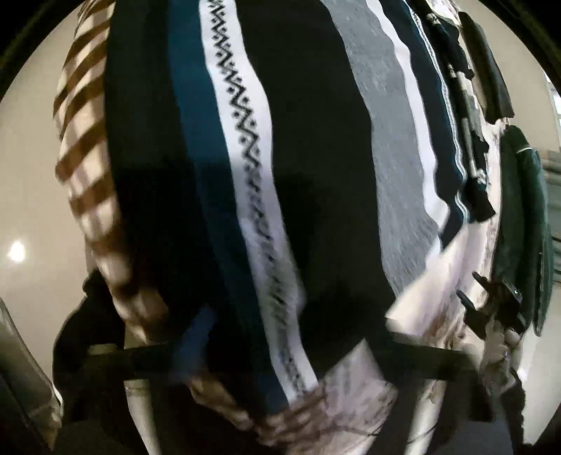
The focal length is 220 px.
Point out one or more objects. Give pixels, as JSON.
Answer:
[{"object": "striped knit garment", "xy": [298, 167]}, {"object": "brown-and-white checked cloth", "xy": [84, 115]}]

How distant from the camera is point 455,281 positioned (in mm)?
246
